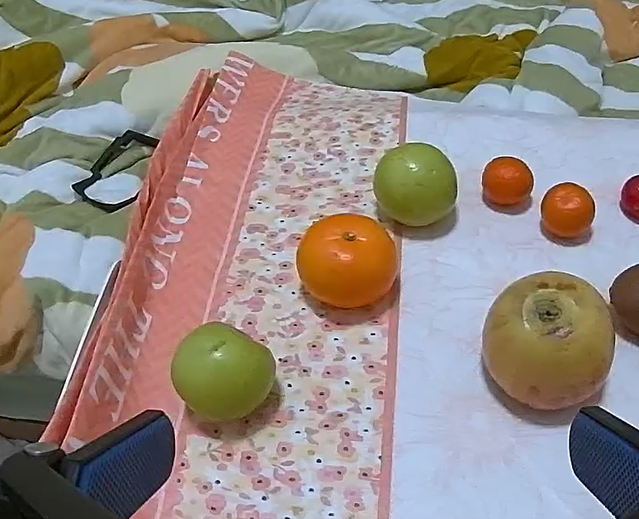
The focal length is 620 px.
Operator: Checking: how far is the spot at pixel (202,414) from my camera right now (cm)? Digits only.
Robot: 30.3
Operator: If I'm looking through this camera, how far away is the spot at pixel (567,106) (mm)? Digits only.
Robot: 746
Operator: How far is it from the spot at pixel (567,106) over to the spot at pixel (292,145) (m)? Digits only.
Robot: 0.449
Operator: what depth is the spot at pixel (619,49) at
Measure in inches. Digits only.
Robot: 35.2
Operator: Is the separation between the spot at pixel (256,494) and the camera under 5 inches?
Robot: no
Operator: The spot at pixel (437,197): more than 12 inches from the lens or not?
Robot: yes
